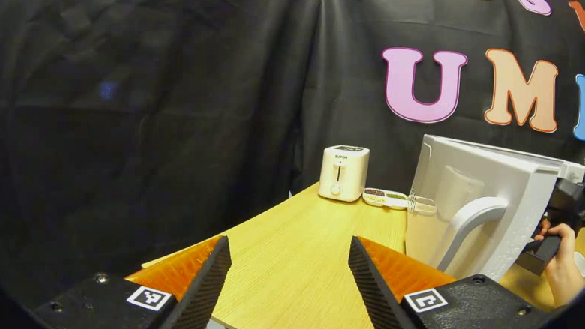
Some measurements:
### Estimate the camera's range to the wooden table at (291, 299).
26.6 cm.

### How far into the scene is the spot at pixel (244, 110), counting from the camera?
65.9 cm.

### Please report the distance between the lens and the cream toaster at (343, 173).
65.1 cm.

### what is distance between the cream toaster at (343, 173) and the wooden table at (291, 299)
44.4 cm.

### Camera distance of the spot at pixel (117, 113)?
36.3 cm.

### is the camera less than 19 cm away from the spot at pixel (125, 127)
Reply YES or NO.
NO.

